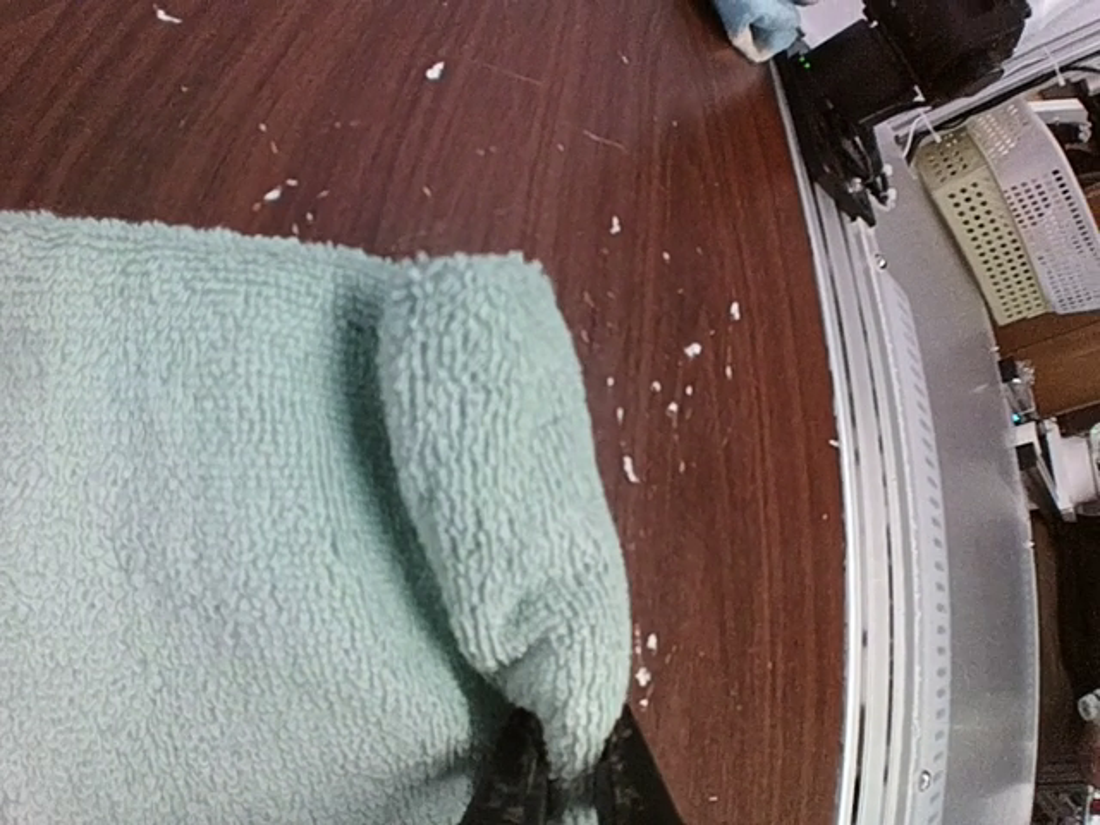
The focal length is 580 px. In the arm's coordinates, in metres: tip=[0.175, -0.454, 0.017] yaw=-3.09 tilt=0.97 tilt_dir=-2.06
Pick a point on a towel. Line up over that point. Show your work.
Towel: at (306, 531)
Going straight down, the gripper lands at: (538, 722)
Offset right in the picture ≈ -0.048 m
Offset up in the picture ≈ 0.031 m
Picture right, in the arm's axes = (cos(yaw), sin(yaw)) = (cos(-3.09), sin(-3.09)) = (-0.999, -0.052)
Picture up, in the arm's axes = (-sin(yaw), cos(yaw)) = (0.052, -0.999)
Move = offset right × picture right + offset up × picture up = -0.048 × (-0.999, -0.052) + 0.031 × (0.052, -0.999) = (0.050, -0.028) m
Target = tip + move = (0.175, -0.454) + (0.050, -0.028) = (0.225, -0.482) m
Distance to move = √(0.050² + (-0.028)²) = 0.057 m
Lined up before the move (within 0.02 m)? 0.057 ≥ 0.02, so no
